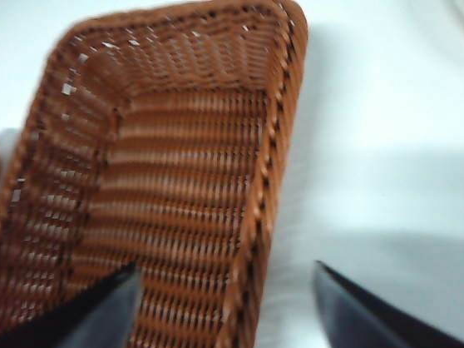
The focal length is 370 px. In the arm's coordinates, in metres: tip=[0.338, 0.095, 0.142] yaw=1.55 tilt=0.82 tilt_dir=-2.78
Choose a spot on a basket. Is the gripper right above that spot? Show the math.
Basket: pixel (147, 162)
Spot straight below the gripper: (298, 315)
Offset right in the image: about -0.105 m
Offset up in the image: about 0.112 m
Image right, in the arm's axes = (cos(yaw), sin(yaw)) = (cos(1.55), sin(1.55)) = (0.021, 1.000)
Image up, in the arm's axes = (-sin(yaw), cos(yaw)) = (-1.000, 0.021)
Move = offset right * image right + offset up * image up = -0.105 * (0.021, 1.000) + 0.112 * (-1.000, 0.021) = (-0.114, -0.103) m
Target = tip + move = (0.338, 0.095) + (-0.114, -0.103) = (0.224, -0.008) m
Distance to move = sqrt((-0.114)^2 + (-0.103)^2) = 0.154 m
Lined up (within 0.02 m)? 0.154 >= 0.02, so no
